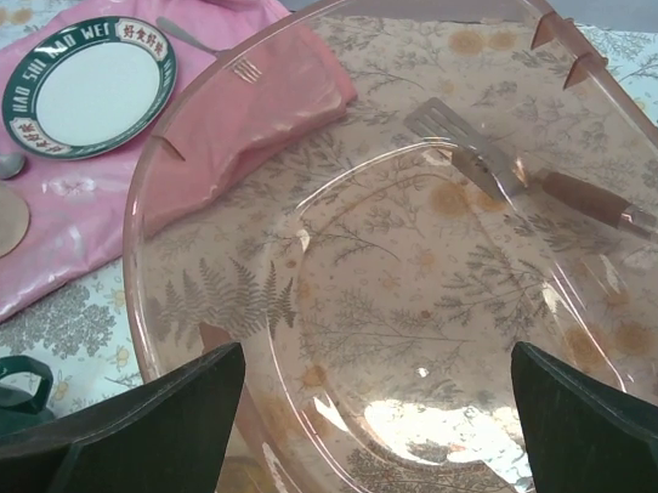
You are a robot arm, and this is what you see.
Q: Left of the end effector or right of it, where's the utensil near (240, 66)?
A: Left, that's it.
Q: the depth at the utensil near (240, 66)?
A: About 13.5in.
